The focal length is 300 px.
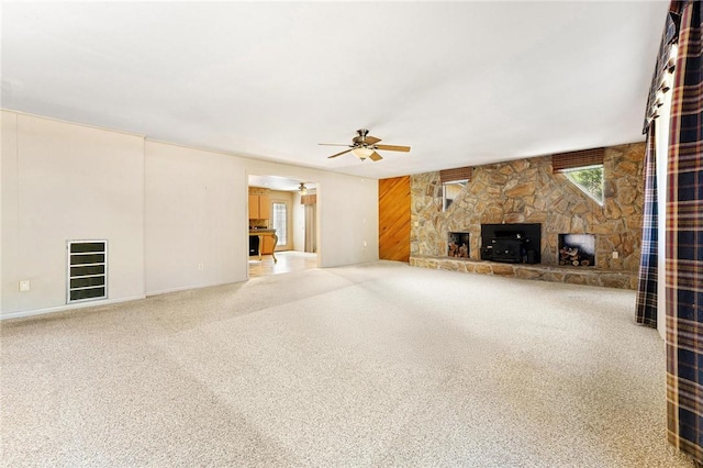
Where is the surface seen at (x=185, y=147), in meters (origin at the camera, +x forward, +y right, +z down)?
(4.94, -2.74, -1.42)

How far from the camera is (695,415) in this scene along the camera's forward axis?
50.0 inches

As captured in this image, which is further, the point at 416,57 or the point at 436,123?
the point at 436,123

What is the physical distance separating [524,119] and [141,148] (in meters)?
5.26

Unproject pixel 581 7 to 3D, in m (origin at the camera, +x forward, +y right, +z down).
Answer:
(1.82, 1.39, -1.37)

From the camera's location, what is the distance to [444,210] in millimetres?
7363

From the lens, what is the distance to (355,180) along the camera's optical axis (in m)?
7.91

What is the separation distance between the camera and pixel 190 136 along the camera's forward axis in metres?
4.37

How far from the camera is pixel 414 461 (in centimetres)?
137

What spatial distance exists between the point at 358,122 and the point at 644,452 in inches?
140

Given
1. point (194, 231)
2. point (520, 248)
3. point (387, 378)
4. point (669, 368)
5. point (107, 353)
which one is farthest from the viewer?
point (520, 248)

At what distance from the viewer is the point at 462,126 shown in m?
3.99

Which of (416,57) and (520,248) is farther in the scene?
(520,248)

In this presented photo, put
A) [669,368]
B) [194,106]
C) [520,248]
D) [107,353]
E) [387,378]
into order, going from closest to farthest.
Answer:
[669,368]
[387,378]
[107,353]
[194,106]
[520,248]

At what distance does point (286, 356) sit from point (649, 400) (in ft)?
8.00

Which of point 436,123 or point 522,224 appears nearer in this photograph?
point 436,123

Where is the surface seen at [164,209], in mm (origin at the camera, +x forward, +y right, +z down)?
(4711, -2939, -388)

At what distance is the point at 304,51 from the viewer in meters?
2.25

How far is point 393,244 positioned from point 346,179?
2.24m

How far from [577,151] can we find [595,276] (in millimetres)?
2253

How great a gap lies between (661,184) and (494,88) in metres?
1.71

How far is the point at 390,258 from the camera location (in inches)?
335

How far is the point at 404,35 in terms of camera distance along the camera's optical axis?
6.81 ft
